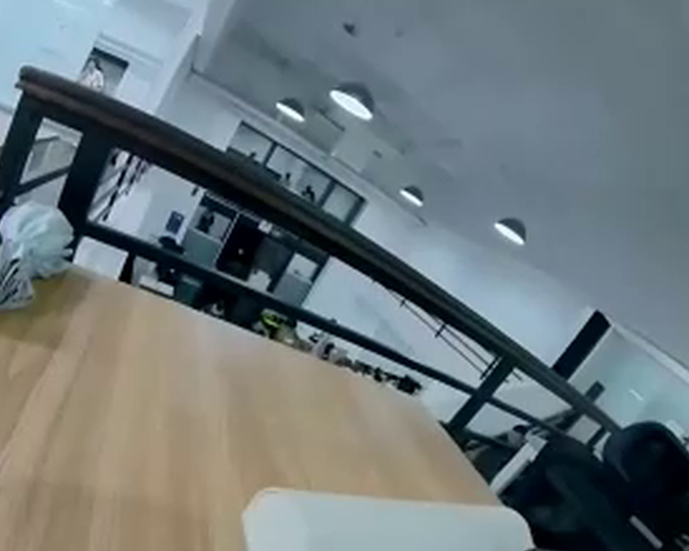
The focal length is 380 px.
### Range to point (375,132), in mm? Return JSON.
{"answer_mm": 6532}

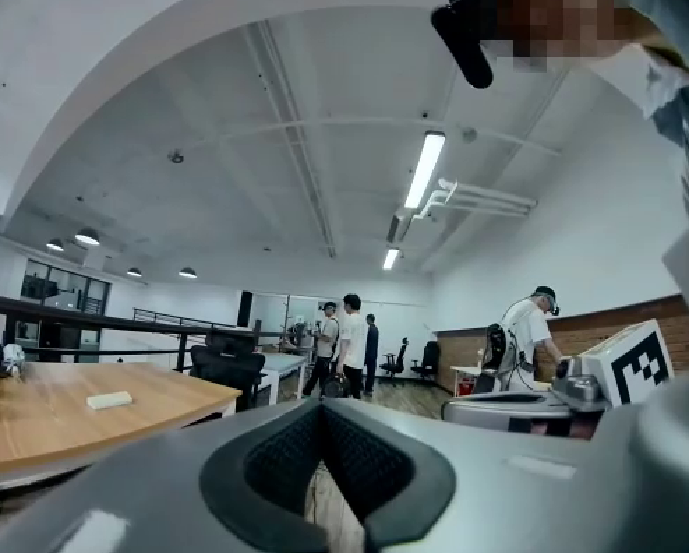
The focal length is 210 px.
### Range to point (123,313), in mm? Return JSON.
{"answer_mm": 4160}

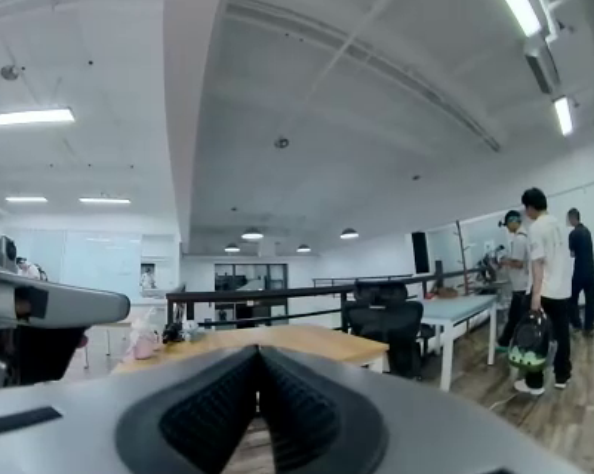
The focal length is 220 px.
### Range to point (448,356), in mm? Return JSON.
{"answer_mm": 1428}

